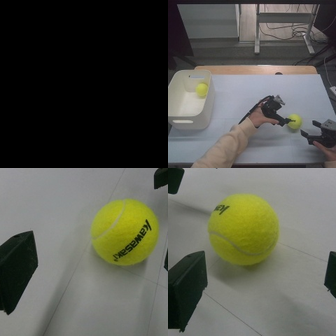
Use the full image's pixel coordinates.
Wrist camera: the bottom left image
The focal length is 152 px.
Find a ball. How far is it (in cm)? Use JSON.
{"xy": [124, 232], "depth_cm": 12.5}
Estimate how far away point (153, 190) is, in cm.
24.5
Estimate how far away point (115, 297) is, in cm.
15.9
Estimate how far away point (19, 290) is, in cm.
7.5
